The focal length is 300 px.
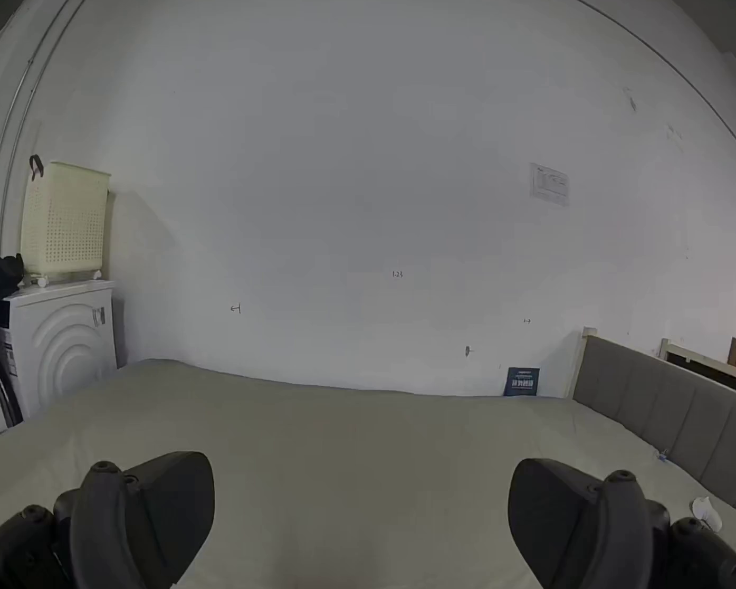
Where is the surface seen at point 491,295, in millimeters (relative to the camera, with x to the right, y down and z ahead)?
(523, -4, 1201)

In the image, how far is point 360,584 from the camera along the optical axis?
1.020 ft

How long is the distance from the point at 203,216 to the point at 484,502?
1.375m

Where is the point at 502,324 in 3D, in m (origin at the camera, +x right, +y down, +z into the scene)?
(0.581, 0.121, 1.212)

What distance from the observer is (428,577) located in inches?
13.00

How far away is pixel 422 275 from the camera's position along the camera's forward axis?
1182mm

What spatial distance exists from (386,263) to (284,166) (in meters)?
0.574

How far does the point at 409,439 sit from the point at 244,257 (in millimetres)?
915

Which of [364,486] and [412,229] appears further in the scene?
[412,229]

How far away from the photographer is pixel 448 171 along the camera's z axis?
3.783ft

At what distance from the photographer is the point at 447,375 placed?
121.6 centimetres

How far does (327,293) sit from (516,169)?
98.6 centimetres

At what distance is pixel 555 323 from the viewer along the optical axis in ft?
4.011

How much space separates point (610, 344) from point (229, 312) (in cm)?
162.0

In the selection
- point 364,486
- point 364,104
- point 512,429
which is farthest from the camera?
point 364,104

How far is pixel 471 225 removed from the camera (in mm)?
1175

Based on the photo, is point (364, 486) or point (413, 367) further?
point (413, 367)

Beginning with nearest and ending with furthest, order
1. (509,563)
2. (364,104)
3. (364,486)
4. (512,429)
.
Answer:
(509,563) → (364,486) → (512,429) → (364,104)

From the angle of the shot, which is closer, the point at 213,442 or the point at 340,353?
the point at 213,442

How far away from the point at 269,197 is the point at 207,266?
1.269 ft

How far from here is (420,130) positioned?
1.133 metres

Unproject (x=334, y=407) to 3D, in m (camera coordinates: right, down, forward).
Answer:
(-0.113, 0.376, 0.947)

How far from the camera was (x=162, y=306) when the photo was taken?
1.145 metres
